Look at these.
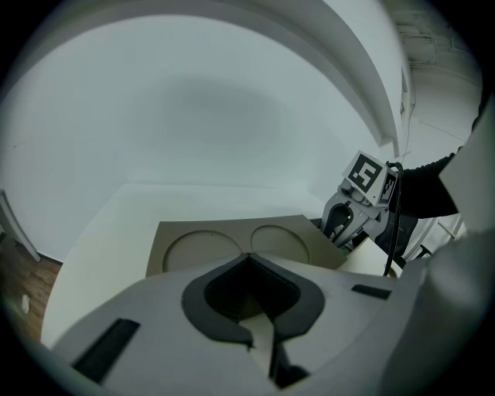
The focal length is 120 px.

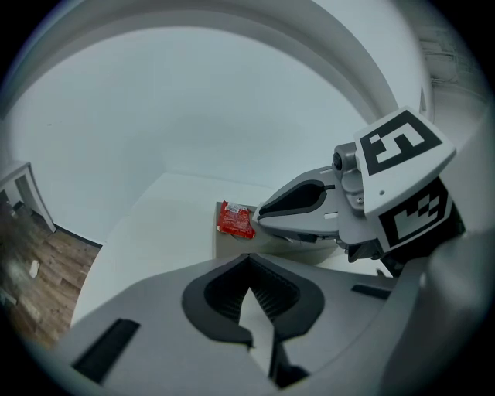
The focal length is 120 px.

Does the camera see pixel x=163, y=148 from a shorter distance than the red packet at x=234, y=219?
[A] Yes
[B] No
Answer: B
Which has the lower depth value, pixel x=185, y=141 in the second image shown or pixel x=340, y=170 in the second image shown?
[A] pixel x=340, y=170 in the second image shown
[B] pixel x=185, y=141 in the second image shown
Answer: A
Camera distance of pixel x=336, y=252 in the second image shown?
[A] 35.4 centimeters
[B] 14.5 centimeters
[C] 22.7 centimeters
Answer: C
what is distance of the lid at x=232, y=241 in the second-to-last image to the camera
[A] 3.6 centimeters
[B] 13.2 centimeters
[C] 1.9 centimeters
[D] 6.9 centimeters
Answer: B
